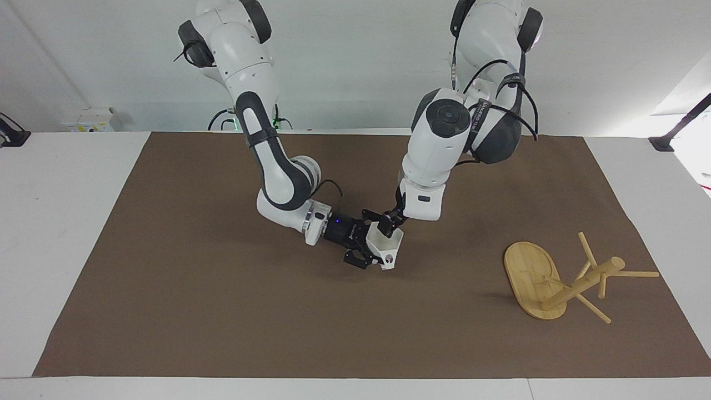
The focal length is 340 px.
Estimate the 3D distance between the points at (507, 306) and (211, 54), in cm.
93.4
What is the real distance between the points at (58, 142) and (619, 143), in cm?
199.8
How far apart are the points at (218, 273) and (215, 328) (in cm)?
14.4
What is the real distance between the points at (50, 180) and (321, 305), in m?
0.969
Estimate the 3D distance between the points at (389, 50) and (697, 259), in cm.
138.9
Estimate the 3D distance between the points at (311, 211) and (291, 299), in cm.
25.2
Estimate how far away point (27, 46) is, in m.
1.560
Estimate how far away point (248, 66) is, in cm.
71.4
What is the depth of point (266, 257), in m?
0.953
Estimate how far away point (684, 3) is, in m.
1.517
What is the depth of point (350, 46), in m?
1.621
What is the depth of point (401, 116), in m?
2.000
